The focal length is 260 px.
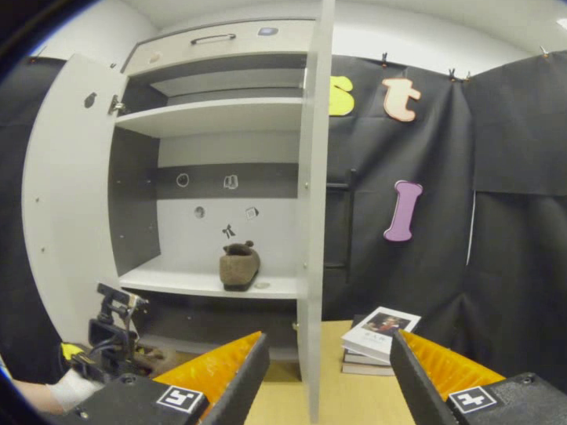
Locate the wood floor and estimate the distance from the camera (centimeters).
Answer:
[334, 422], 37.4 centimeters

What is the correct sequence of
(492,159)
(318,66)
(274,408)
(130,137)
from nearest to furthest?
1. (318,66)
2. (274,408)
3. (130,137)
4. (492,159)

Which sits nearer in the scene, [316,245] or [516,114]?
[316,245]

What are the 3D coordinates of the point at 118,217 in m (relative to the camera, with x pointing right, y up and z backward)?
(-0.433, 0.000, -0.548)

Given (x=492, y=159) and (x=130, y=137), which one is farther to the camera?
(x=492, y=159)

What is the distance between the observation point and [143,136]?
25.61 inches

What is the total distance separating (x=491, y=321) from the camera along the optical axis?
27.80 inches

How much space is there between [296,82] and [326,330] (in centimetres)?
99.1

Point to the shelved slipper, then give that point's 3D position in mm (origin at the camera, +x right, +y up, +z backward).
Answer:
(239, 264), at (-97, -124, -524)

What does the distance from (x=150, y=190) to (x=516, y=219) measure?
4.316 ft

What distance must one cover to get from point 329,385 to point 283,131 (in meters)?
0.86

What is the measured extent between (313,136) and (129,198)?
1.954 feet

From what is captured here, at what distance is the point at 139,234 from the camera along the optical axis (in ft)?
2.15

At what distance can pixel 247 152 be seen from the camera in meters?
0.78

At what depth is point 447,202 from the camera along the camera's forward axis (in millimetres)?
966

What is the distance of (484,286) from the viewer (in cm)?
80.3

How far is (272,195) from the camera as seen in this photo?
2.566 feet

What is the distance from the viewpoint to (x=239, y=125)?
675mm

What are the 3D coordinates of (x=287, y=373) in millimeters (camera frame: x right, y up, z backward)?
(-10, -501, -564)
